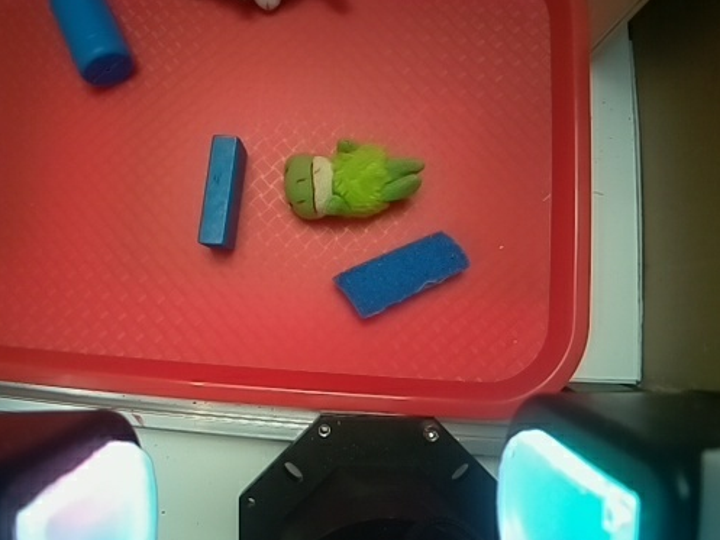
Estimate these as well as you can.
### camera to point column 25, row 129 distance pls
27.7 cm

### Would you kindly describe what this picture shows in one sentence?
The picture shows a red tray holding a small fuzzy green figure and several blue objects, with part of a black gripper visible at the bottom edge.

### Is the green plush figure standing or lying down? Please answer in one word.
Lying

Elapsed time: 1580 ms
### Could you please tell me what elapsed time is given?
The elapsed time is 1580 ms.

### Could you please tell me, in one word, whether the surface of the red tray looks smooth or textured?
Textured

